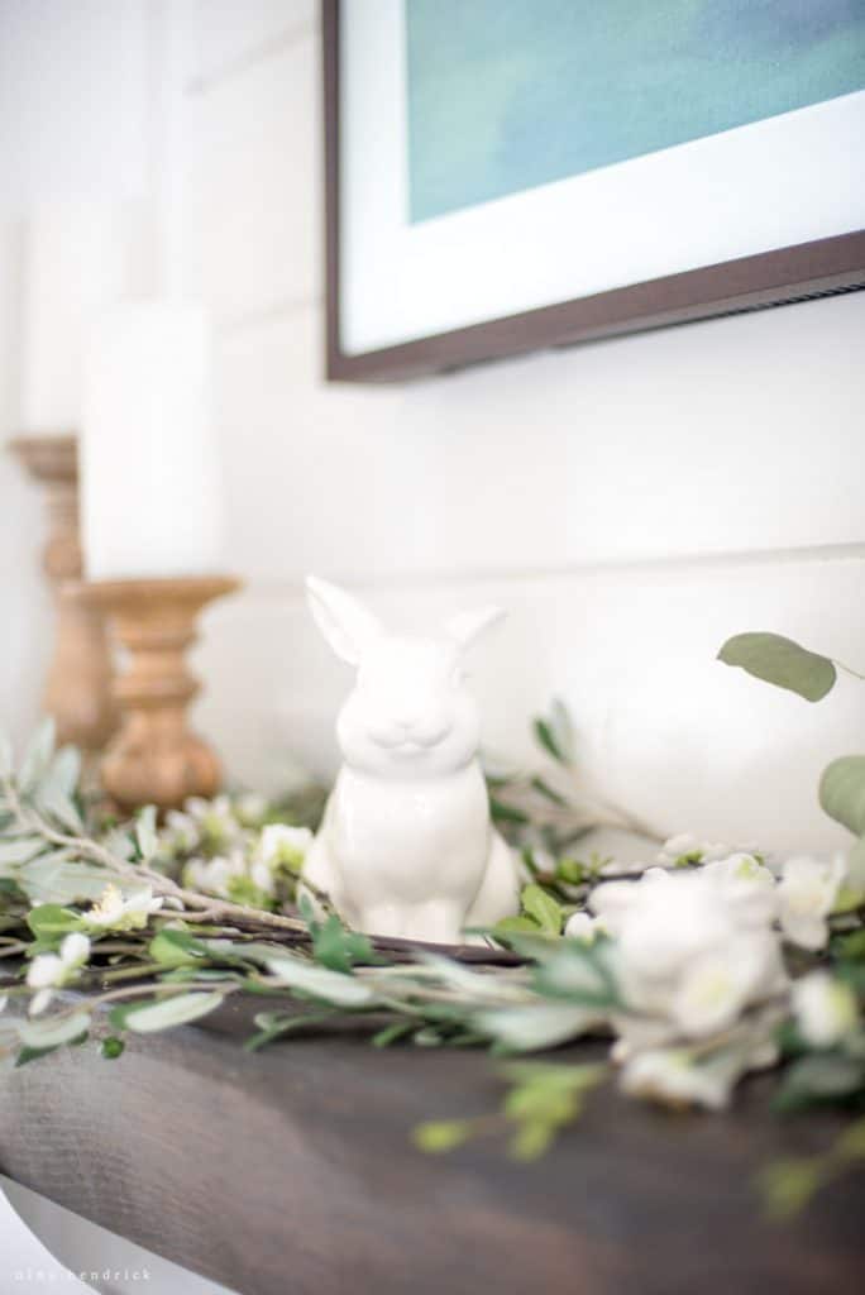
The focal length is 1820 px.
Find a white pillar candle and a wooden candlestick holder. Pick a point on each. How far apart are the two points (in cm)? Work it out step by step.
White pillar candle: at (149, 447), depth ~ 102.4 cm
Wooden candlestick holder: at (73, 615), depth ~ 117.1 cm
Gap in the image plane ~ 11.7 cm
Depth gap = 117.1 - 102.4 = 14.7 cm
Straight-line distance = sqrt(gap in the image plane**2 + depth gap**2) = sqrt(11.7**2 + 14.7**2) = 18.8 cm
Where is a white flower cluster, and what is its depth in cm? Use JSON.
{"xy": [233, 849], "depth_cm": 94.7}
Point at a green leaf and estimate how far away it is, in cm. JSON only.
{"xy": [780, 663], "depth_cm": 76.5}
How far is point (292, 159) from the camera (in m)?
1.142
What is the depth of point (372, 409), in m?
1.079
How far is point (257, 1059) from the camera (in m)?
0.654
